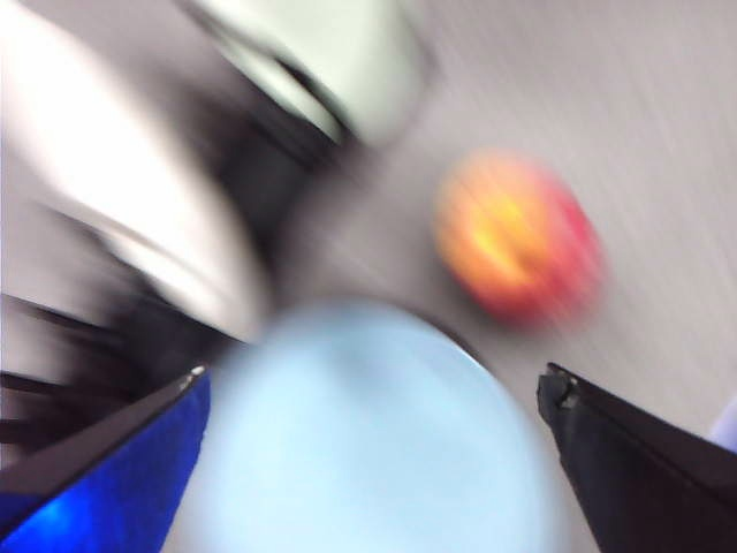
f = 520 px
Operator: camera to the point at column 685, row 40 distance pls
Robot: Roughly 29.0 centimeters.
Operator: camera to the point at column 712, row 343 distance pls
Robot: Roughly 25.4 centimeters.
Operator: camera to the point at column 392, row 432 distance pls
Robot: Roughly 29.6 centimeters.
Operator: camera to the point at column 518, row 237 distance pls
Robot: Roughly 24.1 centimeters.
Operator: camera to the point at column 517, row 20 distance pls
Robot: Roughly 32.9 centimeters.
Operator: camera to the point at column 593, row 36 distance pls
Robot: Roughly 31.0 centimeters.
